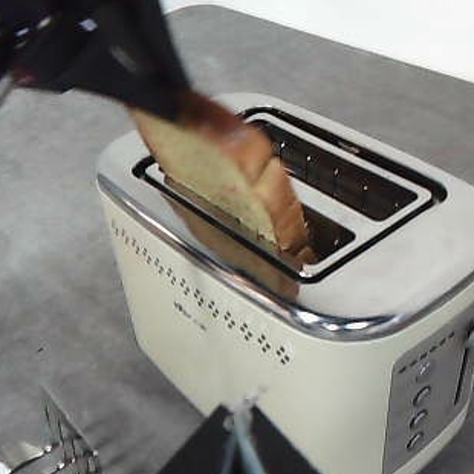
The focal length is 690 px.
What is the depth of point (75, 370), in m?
0.550
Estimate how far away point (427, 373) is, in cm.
36.9
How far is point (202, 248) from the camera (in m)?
0.374
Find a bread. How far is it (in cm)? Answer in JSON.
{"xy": [219, 155], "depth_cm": 33.8}
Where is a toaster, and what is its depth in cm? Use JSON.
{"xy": [358, 343], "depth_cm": 32.6}
